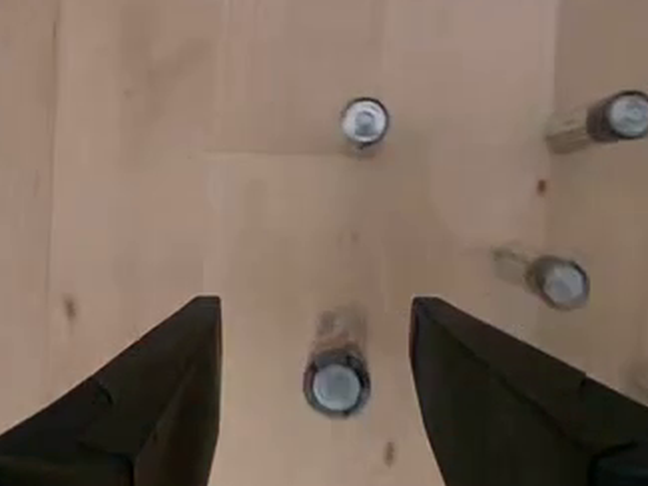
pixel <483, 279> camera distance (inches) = 7.3
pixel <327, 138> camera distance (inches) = 7.2
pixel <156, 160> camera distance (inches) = 7.3
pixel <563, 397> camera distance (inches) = 2.9
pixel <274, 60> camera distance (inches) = 7.2
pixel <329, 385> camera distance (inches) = 5.4
